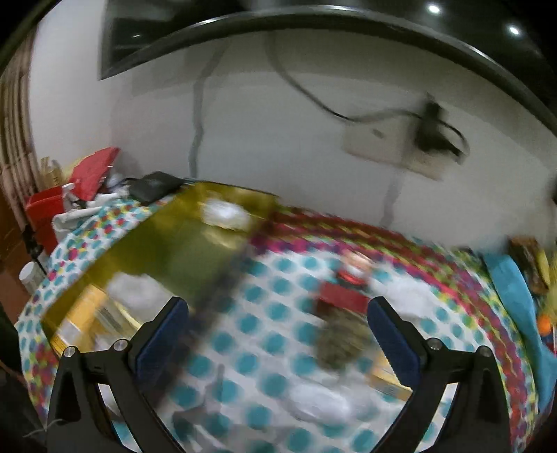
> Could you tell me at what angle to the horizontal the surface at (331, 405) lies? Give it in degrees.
5°
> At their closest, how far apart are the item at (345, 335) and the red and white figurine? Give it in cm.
5.4 cm
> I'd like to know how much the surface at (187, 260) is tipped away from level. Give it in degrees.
2°
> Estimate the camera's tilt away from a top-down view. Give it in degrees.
54°
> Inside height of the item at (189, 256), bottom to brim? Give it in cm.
5.0 cm
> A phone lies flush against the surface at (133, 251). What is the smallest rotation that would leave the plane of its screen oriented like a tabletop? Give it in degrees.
90°
